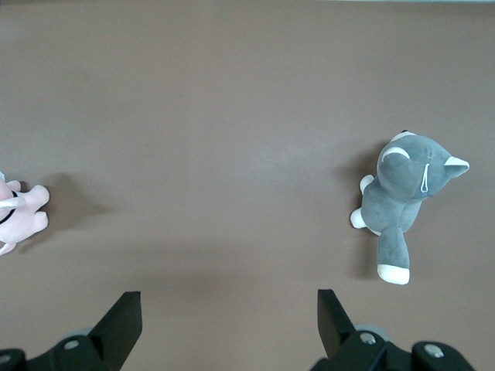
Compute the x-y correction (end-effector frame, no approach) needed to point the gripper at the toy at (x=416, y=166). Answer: right: 28.3 centimetres and up: 5.5 centimetres
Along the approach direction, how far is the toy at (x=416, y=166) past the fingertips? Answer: approximately 32.1 centimetres
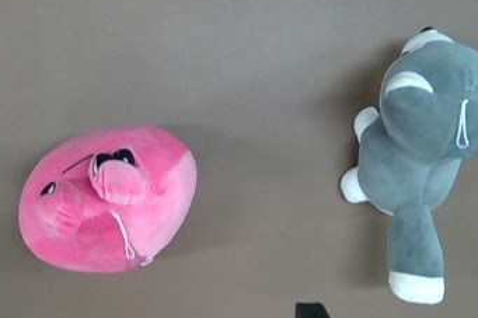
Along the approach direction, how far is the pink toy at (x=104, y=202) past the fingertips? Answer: approximately 31.3 centimetres
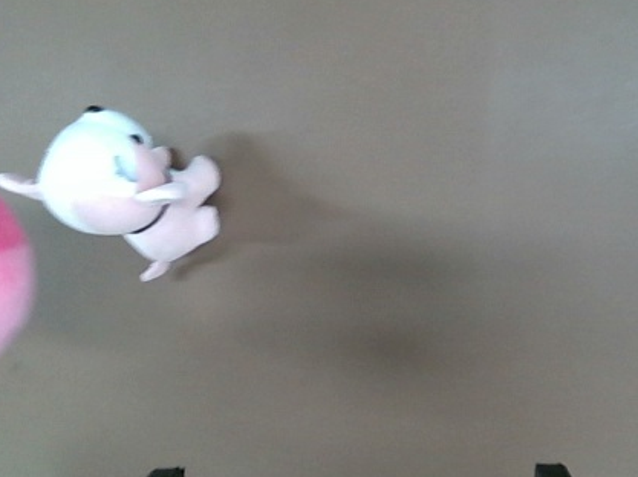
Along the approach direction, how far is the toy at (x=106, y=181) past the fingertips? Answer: approximately 34.9 centimetres
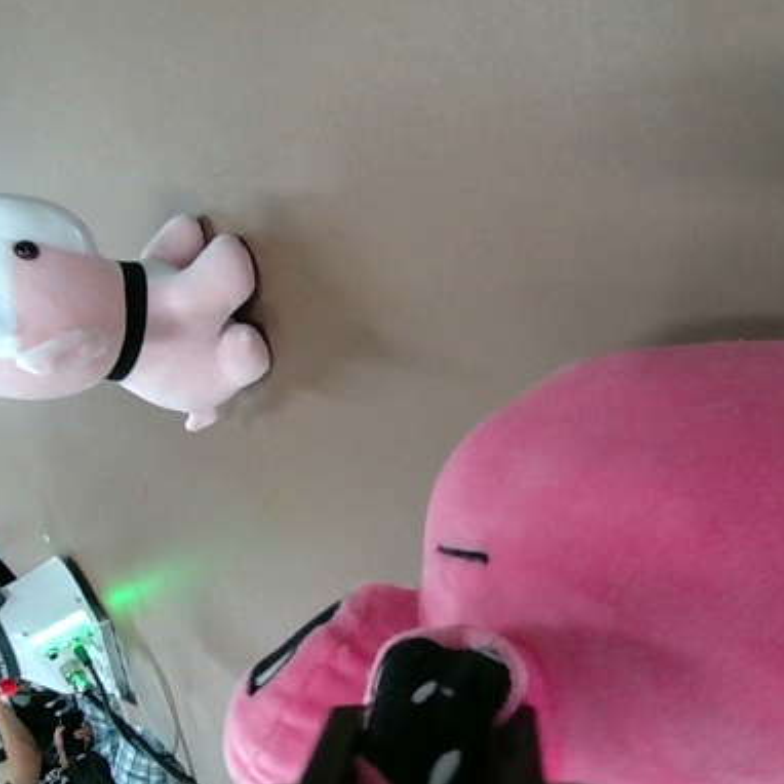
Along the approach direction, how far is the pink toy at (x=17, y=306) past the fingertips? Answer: approximately 25.3 centimetres
